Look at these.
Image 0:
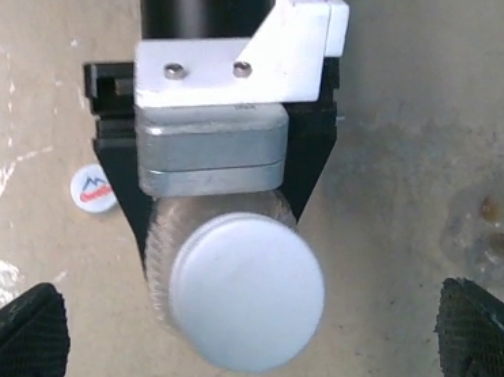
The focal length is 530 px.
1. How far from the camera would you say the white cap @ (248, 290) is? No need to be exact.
0.13 m
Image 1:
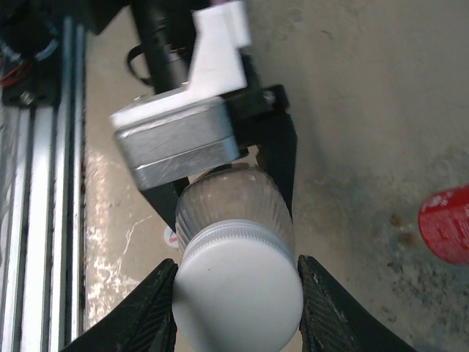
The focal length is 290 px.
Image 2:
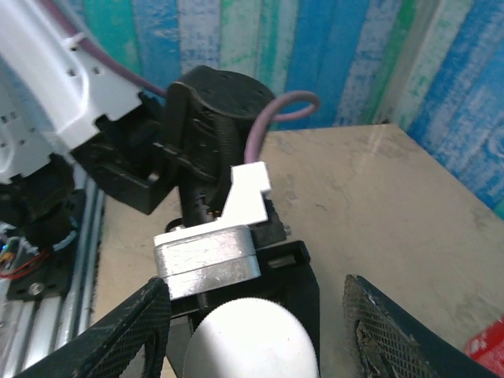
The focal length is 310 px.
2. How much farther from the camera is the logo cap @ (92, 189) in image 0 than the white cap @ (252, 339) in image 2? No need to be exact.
0.25 m
